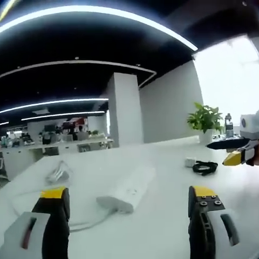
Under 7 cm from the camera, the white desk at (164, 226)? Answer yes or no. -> No
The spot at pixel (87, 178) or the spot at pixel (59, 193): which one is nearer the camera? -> The spot at pixel (59, 193)
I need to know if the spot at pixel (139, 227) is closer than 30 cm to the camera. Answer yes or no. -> Yes
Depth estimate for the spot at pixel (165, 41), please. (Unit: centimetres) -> Around 192.1 cm
